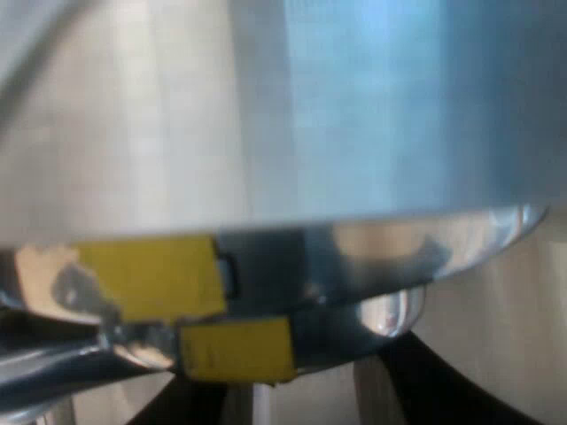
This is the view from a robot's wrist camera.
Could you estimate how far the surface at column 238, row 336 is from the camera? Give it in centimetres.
9.2
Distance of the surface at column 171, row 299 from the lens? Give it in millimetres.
93
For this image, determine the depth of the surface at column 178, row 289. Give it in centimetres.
9.2
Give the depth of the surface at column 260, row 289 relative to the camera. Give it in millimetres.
93
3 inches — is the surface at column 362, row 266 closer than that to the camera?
No
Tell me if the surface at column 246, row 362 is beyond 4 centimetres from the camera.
Yes
